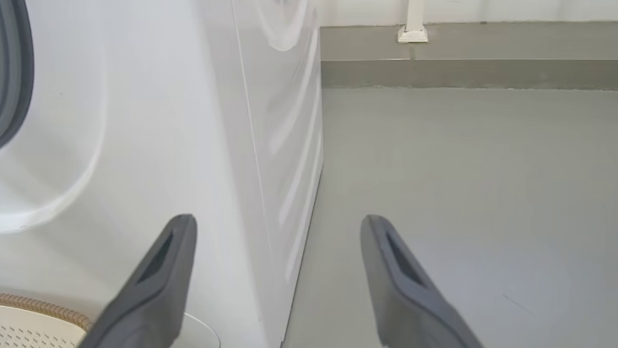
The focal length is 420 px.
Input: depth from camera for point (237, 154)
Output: 276 millimetres
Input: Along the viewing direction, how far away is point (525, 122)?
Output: 798 millimetres
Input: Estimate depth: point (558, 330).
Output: 483 millimetres
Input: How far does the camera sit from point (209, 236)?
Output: 307 millimetres
